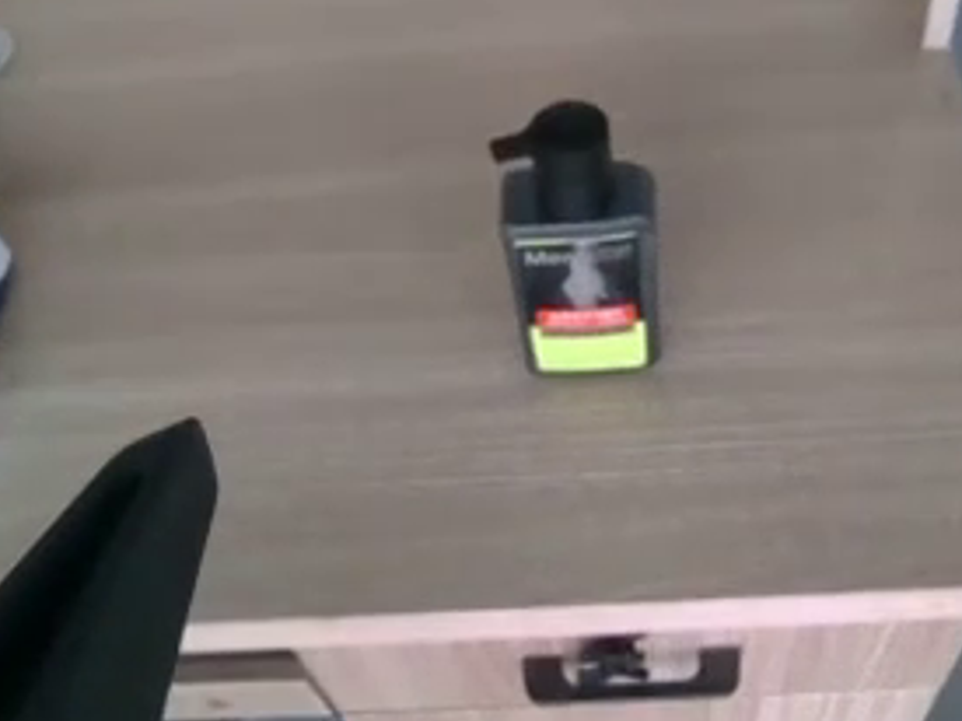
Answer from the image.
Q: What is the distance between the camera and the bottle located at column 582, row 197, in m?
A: 0.438 meters
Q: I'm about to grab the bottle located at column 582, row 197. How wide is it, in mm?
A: 60 millimeters
